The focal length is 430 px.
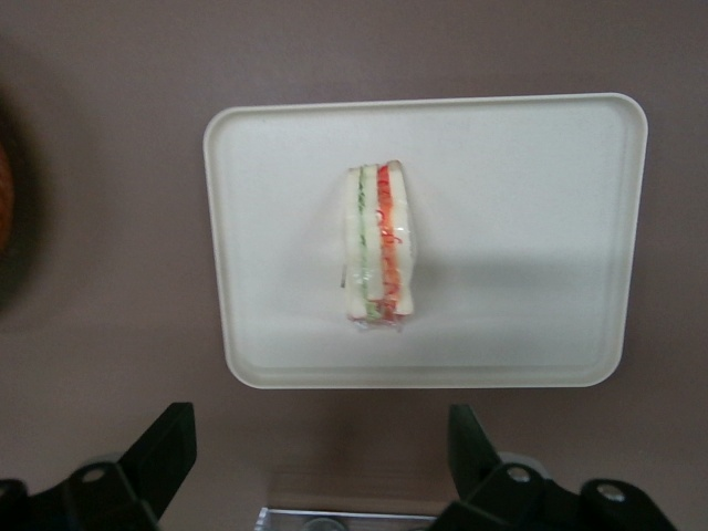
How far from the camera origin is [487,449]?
11.5 centimetres

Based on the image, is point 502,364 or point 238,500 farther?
point 238,500

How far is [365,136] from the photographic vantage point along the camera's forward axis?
377 millimetres

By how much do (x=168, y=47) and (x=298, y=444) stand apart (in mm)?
401

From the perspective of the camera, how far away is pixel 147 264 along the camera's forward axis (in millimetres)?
417

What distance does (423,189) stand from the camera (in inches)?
15.16

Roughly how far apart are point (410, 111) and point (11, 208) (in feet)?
1.203

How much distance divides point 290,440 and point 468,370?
0.201 metres

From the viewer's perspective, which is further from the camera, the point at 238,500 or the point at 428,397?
the point at 238,500

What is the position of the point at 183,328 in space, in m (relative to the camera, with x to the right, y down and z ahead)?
(-0.175, 0.057, 0.431)

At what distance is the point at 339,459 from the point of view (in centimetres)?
45.7

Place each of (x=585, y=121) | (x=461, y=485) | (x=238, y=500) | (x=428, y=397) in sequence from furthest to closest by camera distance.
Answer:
(x=238, y=500)
(x=428, y=397)
(x=585, y=121)
(x=461, y=485)

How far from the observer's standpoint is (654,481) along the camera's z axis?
1.448 ft

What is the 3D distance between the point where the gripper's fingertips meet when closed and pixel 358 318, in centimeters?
15.1

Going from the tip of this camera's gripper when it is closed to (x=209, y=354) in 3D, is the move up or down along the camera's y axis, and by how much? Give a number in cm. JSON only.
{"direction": "down", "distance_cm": 3.2}

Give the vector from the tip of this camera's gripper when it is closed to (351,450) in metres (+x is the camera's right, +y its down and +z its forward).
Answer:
(0.006, 0.138, 0.290)

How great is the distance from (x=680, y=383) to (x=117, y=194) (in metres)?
0.570

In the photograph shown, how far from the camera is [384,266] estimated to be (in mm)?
321

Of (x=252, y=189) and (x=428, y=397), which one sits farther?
(x=428, y=397)

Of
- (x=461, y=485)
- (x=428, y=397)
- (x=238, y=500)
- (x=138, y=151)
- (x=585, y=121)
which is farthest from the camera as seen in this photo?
(x=238, y=500)

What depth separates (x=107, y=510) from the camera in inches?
3.44

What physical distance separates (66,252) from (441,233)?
36.3 centimetres

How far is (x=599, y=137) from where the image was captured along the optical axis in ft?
1.202

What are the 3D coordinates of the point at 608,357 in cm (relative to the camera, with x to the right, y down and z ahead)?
(24.4, 8.4, 41.3)

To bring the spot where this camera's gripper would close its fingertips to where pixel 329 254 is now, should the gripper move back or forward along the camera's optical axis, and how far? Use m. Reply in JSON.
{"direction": "forward", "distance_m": 0.240}

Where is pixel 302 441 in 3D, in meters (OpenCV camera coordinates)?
(-0.058, 0.181, 0.454)

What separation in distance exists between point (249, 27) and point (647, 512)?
40.5 centimetres
